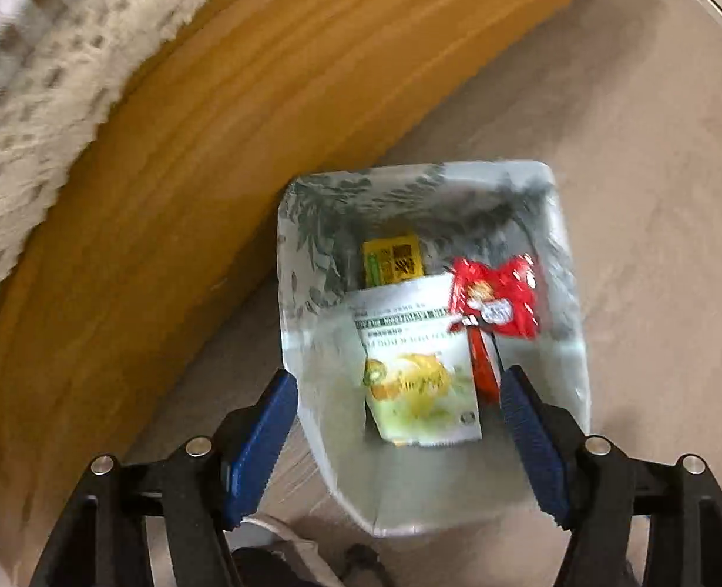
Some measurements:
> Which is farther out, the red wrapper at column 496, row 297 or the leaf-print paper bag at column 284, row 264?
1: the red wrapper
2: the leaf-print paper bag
1
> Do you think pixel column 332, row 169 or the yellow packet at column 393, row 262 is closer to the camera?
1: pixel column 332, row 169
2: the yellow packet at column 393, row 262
1
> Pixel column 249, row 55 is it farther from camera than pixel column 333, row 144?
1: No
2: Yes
1
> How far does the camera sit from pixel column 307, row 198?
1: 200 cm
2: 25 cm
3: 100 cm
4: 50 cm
2
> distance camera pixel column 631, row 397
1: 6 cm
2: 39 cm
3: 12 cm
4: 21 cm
2
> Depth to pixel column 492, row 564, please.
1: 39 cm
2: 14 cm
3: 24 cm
1
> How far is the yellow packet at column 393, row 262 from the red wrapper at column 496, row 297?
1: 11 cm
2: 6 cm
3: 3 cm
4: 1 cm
1
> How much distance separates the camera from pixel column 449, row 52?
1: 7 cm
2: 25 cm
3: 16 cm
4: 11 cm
2
